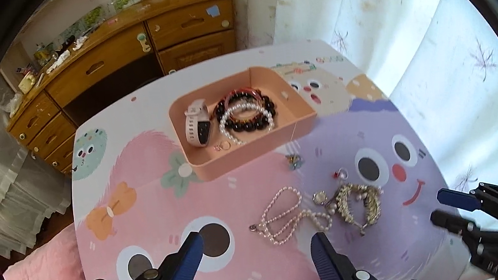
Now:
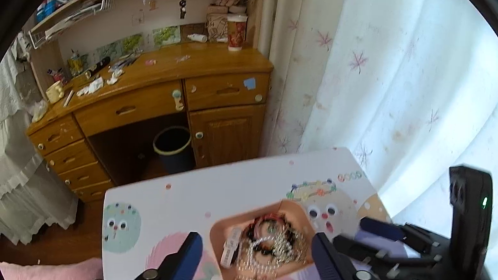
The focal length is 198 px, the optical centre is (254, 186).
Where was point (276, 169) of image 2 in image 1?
[245, 58]
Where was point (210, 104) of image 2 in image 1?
[177, 39]
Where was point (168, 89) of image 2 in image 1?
[133, 35]
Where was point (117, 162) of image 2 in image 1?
hidden
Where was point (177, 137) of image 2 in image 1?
hidden
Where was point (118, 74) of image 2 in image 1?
[82, 40]
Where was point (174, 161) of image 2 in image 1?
hidden
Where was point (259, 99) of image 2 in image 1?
[226, 25]
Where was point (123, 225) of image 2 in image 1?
[90, 149]
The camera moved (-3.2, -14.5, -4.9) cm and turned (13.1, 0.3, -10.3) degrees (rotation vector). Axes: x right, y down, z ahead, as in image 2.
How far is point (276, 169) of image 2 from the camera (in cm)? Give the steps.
Same point in image 1: (245, 58)
Lens distortion: too large to triangulate
Depth ~ 46.1 cm
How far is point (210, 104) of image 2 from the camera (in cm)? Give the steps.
Same point in image 1: (177, 39)
Lens distortion: too large to triangulate
Depth ~ 73.0 cm
